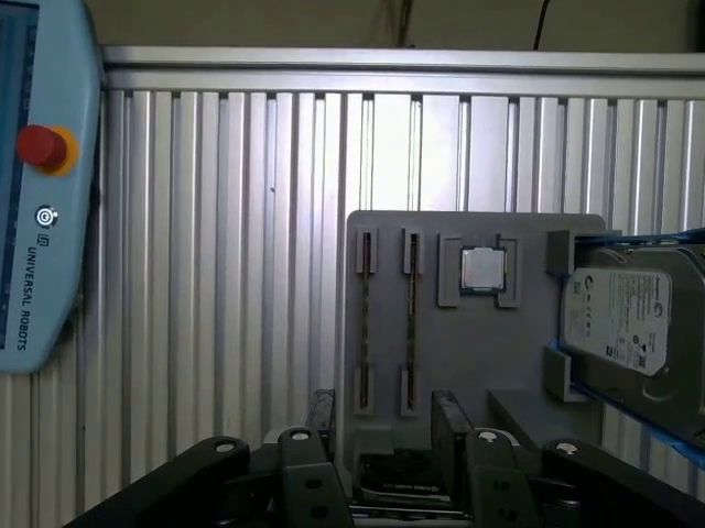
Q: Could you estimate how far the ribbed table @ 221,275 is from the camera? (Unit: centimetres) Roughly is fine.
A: 36 cm
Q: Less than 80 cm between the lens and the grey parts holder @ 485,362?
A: yes
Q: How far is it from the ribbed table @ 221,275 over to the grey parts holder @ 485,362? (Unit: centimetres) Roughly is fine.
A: 23 cm
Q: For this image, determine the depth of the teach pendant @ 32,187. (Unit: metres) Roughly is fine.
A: 0.32 m
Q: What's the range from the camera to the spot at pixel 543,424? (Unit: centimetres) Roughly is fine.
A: 28 cm
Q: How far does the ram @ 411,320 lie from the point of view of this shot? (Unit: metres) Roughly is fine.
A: 0.35 m
